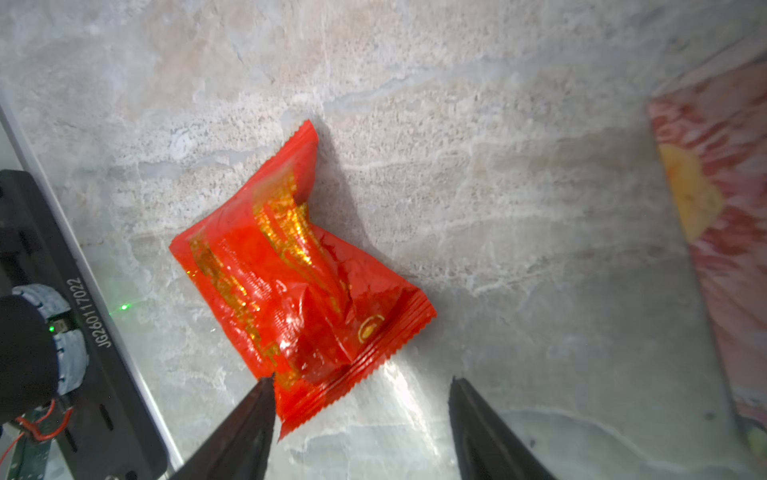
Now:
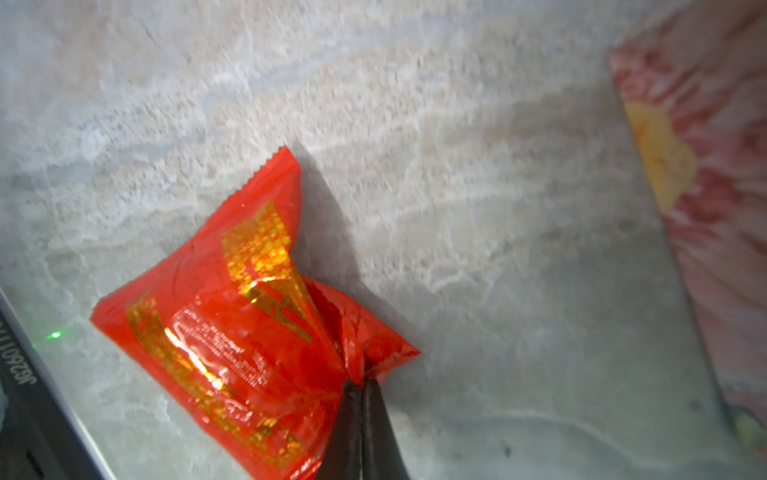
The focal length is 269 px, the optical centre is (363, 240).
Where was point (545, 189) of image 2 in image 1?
[582, 214]
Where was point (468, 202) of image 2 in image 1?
[511, 220]
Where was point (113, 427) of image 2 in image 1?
[174, 392]
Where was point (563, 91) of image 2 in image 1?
[604, 131]
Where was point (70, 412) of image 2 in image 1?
[137, 374]
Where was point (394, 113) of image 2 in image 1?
[450, 139]
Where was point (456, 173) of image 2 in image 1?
[502, 194]
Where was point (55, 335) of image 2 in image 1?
[131, 305]
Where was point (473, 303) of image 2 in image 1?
[510, 308]
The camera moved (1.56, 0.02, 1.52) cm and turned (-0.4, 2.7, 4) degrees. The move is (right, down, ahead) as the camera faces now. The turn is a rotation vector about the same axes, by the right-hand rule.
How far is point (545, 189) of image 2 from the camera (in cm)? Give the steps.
Same point in image 1: (582, 214)
Lens distortion: small
Corrected for the turn = (582, 214) rotated by (0.4, -2.7, -4) degrees = (560, 199)
Parallax in x = 560 − 545 = 15 px
Pixels from centre = 560 − 363 = 197 px
Depth = (focal length × move right − pixels from centre × move ahead) / parallax = (269 × 1.56 − 197 × 1.52) / 15 = (419.64 − 299.44) / 15 = 120.2 / 15 = 8.0 cm
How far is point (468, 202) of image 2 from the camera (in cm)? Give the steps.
Same point in image 1: (511, 220)
Lens distortion: small
Corrected for the turn = (511, 220) rotated by (0.4, -2.7, -4) degrees = (493, 209)
Parallax in x = 493 − 468 = 25 px
Pixels from centre = 493 − 363 = 130 px
Depth = (focal length × move right − pixels from centre × move ahead) / parallax = (269 × 1.56 − 130 × 1.52) / 25 = (419.64 − 197.6) / 25 = 222.04 / 25 = 8.9 cm
